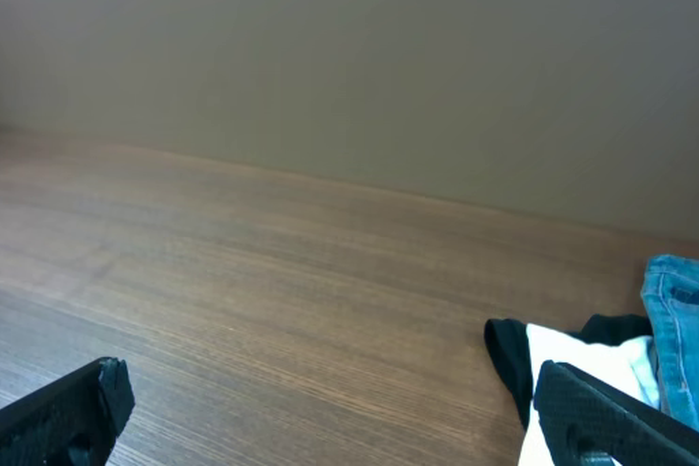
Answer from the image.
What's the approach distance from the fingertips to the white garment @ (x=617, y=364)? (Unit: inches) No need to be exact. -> 7 inches
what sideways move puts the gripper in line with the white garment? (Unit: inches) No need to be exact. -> right 8 inches
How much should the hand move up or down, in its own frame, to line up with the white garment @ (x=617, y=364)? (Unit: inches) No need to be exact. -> down 6 inches
